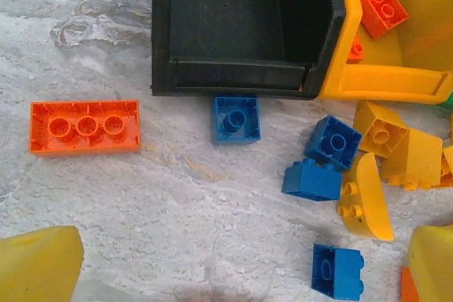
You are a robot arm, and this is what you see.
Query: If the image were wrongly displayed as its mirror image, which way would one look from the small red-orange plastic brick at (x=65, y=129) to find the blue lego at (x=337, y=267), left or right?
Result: left
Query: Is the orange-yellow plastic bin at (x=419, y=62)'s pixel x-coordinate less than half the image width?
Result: no
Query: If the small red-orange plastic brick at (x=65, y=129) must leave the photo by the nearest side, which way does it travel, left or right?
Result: left
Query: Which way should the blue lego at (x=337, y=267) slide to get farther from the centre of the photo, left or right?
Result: right
